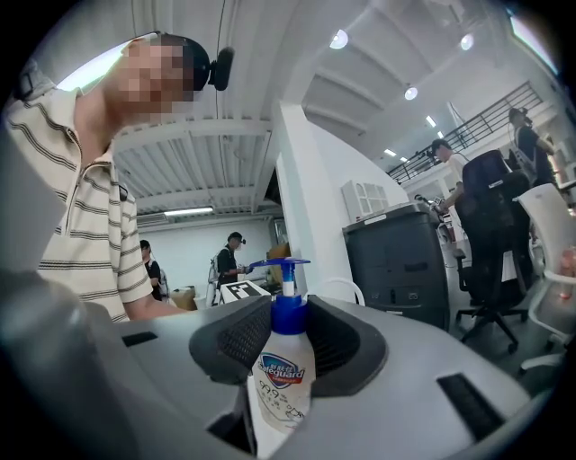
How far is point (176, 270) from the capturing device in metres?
3.202

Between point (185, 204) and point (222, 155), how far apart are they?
189.8cm

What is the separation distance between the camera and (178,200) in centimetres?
256.1

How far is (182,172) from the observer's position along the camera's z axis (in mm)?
1953

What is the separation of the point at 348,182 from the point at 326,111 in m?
3.786

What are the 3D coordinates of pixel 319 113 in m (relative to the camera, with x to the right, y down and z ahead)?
(1.040, -3.982, 3.794)

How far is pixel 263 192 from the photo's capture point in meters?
2.948

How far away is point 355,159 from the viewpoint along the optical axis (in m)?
2.510

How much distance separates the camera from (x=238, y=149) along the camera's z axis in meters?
1.878

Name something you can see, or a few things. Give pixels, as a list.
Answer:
- white soap dispenser (281, 382)

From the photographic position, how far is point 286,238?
263.8 centimetres

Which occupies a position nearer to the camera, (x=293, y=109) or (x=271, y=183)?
(x=293, y=109)

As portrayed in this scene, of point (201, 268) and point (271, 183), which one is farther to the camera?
point (201, 268)

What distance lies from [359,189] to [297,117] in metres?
1.508

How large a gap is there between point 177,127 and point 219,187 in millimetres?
1719

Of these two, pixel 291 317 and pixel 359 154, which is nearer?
pixel 291 317

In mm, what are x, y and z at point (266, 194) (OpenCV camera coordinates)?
(-531, -838, 3212)

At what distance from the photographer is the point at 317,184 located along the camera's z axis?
0.890 metres
